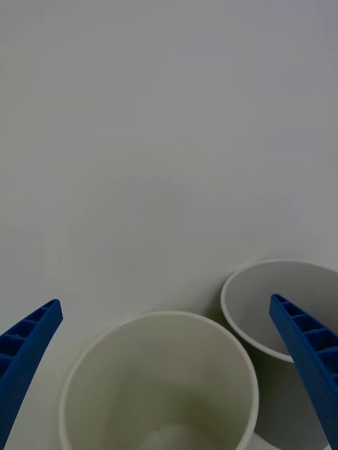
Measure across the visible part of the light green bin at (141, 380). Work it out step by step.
Actual span ≈ 20.6 cm
Edges: (66, 380), (256, 380)
Span in the image = 256 − 66 = 190 px
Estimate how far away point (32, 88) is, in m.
0.255
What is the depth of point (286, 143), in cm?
42.7
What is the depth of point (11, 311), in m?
0.294
